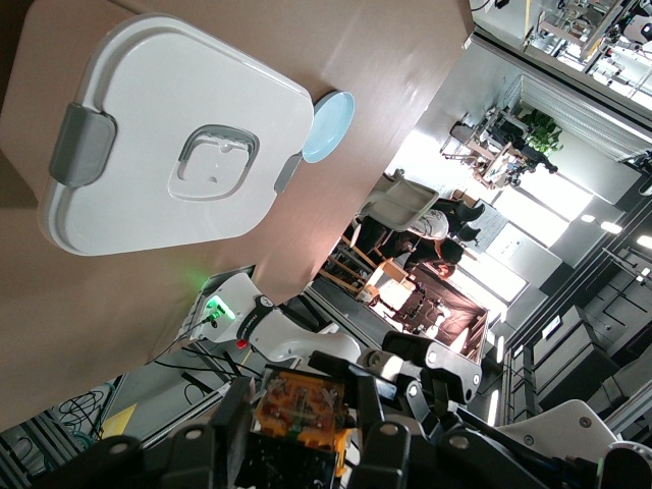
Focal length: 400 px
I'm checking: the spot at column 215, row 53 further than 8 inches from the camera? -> yes
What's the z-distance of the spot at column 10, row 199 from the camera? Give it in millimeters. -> 450 millimeters from the camera.
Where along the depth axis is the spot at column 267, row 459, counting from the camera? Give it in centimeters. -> Looks like 14 centimeters.
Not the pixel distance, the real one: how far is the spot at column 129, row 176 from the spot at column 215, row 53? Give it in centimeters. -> I'd say 14 centimeters.
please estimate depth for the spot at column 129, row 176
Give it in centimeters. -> The spot at column 129, row 176 sits about 36 centimeters away.
